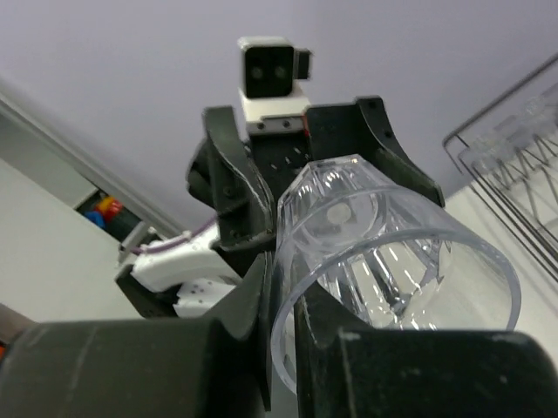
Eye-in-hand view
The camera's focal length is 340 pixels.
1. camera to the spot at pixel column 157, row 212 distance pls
about 759 mm
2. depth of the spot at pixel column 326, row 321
about 77 mm
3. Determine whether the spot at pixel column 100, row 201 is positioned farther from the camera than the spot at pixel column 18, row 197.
yes
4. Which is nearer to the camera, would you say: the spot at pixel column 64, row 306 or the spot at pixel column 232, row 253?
the spot at pixel column 232, row 253
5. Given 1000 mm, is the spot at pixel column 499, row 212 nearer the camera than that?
yes
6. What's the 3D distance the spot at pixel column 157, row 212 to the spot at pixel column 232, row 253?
about 607 mm
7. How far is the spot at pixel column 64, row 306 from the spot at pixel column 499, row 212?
about 2936 mm
